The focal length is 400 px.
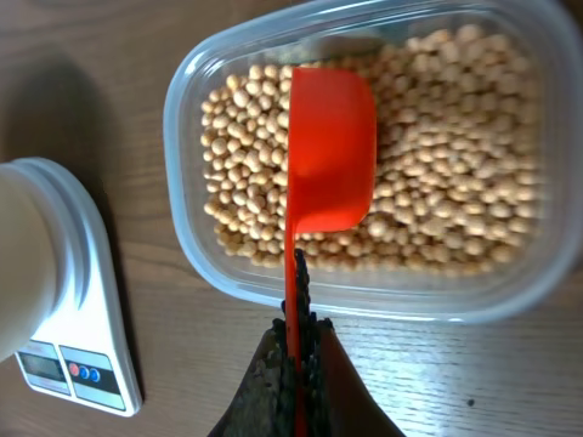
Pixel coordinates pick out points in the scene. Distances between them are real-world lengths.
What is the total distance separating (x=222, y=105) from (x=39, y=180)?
0.637 ft

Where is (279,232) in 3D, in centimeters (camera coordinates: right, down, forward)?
(-0.5, 0.6, 18.4)

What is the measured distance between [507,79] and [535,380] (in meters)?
0.15

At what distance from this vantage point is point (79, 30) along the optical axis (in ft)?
0.96

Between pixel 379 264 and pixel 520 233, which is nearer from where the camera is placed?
pixel 520 233

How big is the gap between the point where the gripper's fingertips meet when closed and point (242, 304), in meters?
0.18

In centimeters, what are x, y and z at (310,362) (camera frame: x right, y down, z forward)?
(0.4, 2.7, 7.4)

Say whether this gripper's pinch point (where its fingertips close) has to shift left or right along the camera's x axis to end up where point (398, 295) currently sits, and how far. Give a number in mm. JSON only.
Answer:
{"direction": "right", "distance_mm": 43}

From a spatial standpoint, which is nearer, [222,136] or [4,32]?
[222,136]

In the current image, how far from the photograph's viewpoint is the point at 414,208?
164 mm

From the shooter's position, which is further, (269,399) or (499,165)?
(499,165)

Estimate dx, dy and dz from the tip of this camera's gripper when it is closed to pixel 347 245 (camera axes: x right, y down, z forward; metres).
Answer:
(0.026, -0.022, 0.080)

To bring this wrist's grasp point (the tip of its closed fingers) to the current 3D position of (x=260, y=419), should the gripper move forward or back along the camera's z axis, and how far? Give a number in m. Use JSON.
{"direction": "back", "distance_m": 0.036}

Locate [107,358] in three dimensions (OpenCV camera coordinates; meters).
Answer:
(-0.149, 0.113, 0.316)

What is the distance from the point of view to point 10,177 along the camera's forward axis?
0.28 metres

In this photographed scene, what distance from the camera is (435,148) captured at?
157 mm

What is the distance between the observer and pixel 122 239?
1.022ft

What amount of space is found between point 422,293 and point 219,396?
0.20 metres

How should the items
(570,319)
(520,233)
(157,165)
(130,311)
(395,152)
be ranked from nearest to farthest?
1. (520,233)
2. (395,152)
3. (570,319)
4. (157,165)
5. (130,311)

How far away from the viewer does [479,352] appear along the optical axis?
0.675 ft

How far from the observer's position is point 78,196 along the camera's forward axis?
299 millimetres

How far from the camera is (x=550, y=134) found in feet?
0.41

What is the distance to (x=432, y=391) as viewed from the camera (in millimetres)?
220

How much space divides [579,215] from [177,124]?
15.7cm

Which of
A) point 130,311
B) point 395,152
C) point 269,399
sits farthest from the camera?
point 130,311

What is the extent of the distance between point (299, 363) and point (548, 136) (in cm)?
10.9

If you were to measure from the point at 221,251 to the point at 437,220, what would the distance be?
9.7 cm
